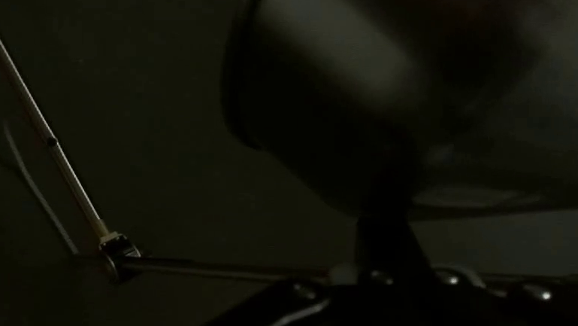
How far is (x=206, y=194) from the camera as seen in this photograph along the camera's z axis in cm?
84.4

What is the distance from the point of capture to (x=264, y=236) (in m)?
0.843

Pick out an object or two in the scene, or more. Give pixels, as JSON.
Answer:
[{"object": "lamp", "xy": [492, 67]}]

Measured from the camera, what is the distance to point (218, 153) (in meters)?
0.861

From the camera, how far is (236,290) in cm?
81.6

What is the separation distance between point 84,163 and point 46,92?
12.4 centimetres

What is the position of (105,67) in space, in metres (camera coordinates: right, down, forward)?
(-0.284, -0.147, 0.859)

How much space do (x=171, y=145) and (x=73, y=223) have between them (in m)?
0.185

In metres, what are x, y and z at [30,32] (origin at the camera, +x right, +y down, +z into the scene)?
(-0.396, -0.198, 0.850)

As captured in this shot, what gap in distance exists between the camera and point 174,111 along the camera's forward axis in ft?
2.835

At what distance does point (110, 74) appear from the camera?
2.817 ft

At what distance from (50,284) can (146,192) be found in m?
0.187

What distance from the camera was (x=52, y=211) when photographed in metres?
0.790

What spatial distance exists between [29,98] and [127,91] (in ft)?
0.644

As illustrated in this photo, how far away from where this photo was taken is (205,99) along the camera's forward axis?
0.876 metres
